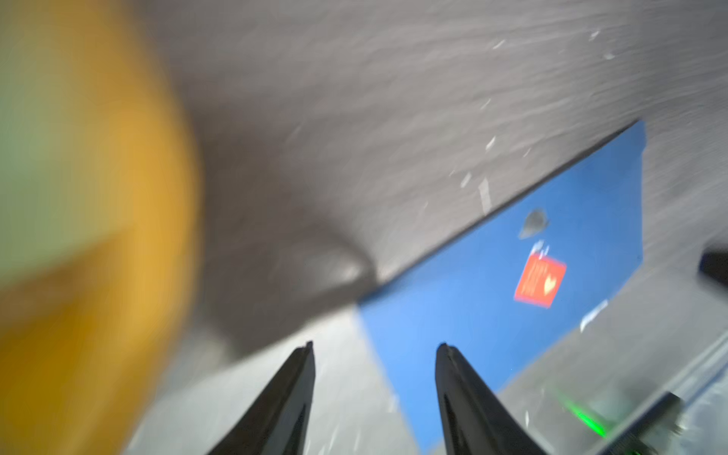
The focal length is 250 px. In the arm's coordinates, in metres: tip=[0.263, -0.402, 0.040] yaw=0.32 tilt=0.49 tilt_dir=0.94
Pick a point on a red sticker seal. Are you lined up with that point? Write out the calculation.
Red sticker seal: pixel (542, 277)
Going straight down, the gripper lands at: (349, 329)
Offset right in the image ≈ 0.126 m
Offset up in the image ≈ 0.004 m
Image right, in the arm's axes = (cos(yaw), sin(yaw)) = (cos(0.32), sin(0.32)) = (0.949, 0.315)
Image up, in the arm's axes = (-sin(yaw), cos(yaw)) = (-0.315, 0.949)
Move = offset right * image right + offset up * image up = 0.126 * (0.949, 0.315) + 0.004 * (-0.315, 0.949) = (0.118, 0.043) m
Target = tip + move = (0.263, -0.402) + (0.118, 0.043) = (0.381, -0.359) m
Length of the move = sqrt(0.118^2 + 0.043^2) = 0.126 m
Lined up (within 0.02 m)? 0.126 >= 0.02, so no
